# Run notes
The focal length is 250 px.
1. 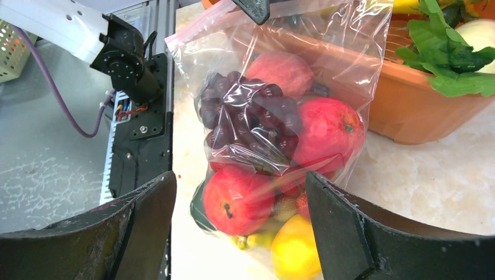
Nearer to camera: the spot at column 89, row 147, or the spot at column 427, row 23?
spot at column 427, row 23

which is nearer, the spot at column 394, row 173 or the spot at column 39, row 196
spot at column 394, row 173

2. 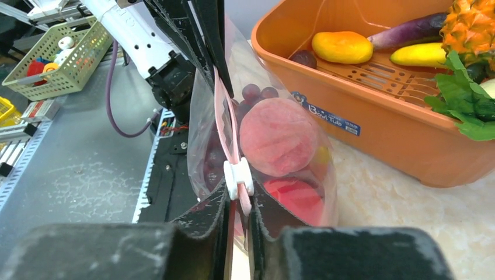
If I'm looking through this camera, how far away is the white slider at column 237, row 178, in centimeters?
12

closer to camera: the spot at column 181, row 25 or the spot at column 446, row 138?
spot at column 181, row 25

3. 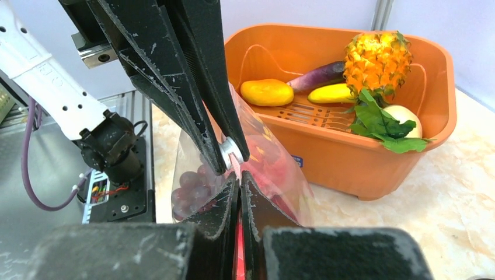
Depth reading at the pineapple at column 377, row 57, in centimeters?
37

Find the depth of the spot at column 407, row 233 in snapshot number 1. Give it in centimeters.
6

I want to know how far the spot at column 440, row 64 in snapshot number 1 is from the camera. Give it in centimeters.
21

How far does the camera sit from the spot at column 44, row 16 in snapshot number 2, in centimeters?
108

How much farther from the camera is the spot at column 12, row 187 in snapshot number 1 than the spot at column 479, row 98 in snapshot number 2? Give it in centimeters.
26

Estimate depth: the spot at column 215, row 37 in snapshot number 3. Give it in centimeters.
10

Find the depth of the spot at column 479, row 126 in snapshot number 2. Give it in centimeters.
22

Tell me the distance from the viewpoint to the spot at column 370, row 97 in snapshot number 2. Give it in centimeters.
28

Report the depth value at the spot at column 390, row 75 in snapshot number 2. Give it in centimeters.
47

